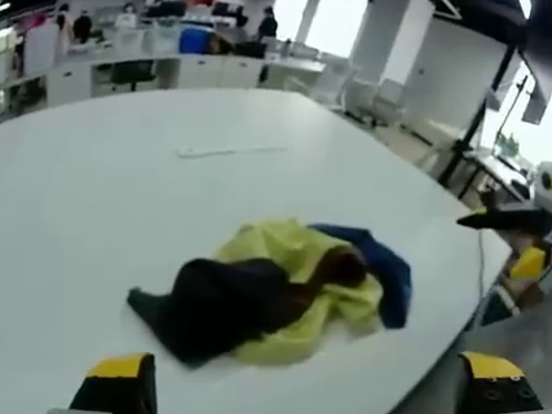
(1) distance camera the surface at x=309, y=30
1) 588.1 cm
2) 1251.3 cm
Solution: 1)
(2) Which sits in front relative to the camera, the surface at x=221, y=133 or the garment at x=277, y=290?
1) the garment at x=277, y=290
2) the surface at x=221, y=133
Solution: 1)
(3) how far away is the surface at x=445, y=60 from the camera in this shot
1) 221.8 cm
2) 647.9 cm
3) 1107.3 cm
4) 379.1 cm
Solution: 4)
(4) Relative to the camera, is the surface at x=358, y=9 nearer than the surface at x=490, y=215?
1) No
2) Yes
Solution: 1)
